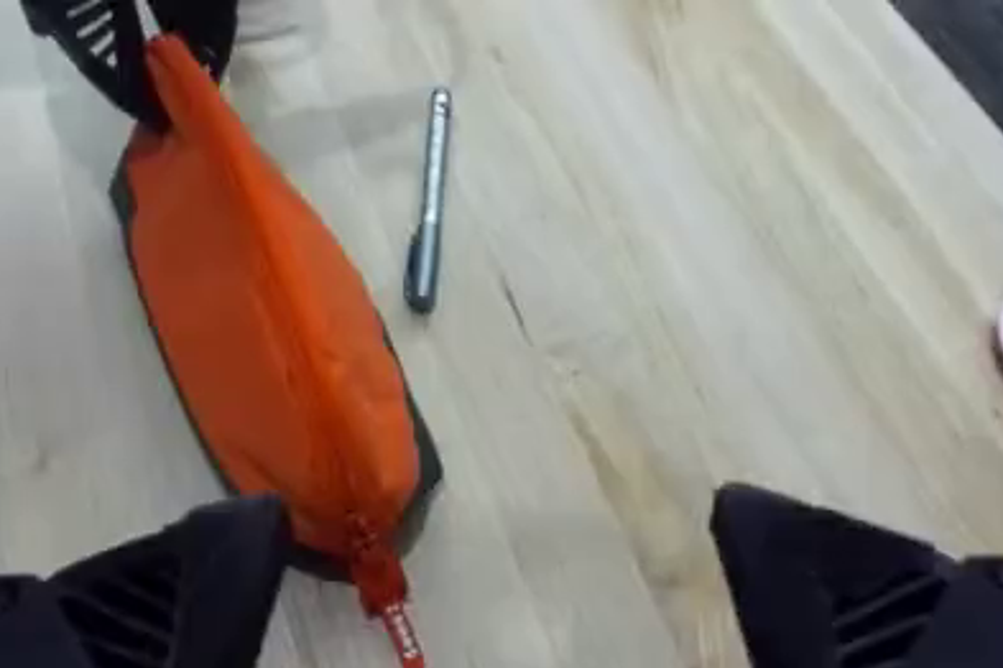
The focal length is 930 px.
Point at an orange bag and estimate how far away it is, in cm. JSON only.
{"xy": [284, 365], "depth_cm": 30.6}
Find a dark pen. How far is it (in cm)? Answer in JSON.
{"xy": [424, 240], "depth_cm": 43.7}
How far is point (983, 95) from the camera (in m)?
1.925
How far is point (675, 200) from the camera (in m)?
0.478
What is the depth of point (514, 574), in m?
0.366
